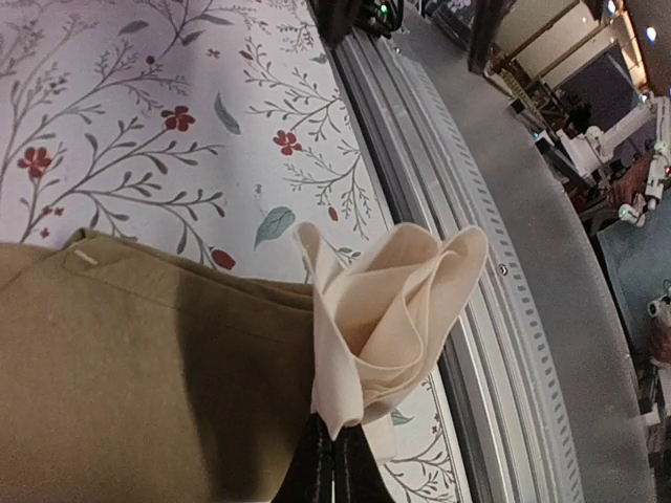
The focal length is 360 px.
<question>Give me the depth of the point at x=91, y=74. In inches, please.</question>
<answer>approx. 5.4 in</answer>
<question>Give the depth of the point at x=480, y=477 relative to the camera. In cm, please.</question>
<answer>approx. 18.1 cm</answer>
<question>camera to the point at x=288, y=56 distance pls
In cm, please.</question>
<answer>approx. 24.3 cm</answer>
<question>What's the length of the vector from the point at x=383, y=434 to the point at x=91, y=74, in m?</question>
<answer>approx. 0.219 m</answer>
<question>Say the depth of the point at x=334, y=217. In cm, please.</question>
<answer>approx. 18.9 cm</answer>
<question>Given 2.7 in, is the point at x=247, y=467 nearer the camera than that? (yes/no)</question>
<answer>no</answer>
